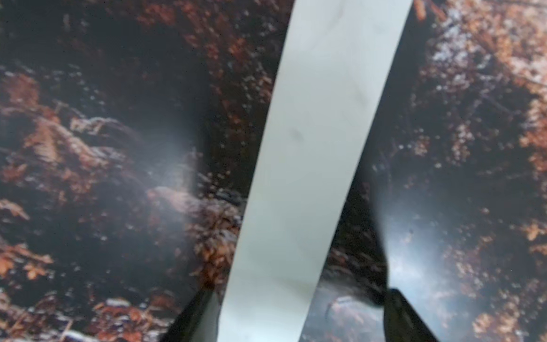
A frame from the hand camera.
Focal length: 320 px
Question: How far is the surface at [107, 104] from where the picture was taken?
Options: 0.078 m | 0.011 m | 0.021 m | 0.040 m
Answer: 0.078 m

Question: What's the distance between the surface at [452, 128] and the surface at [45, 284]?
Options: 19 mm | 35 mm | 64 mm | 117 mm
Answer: 117 mm

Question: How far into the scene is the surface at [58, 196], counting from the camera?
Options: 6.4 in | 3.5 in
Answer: 3.5 in

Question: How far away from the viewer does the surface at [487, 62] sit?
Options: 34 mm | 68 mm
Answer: 68 mm

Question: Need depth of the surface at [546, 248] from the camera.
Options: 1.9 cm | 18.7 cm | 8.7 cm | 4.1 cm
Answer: 8.7 cm

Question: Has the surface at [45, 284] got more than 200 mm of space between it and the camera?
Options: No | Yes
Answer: No

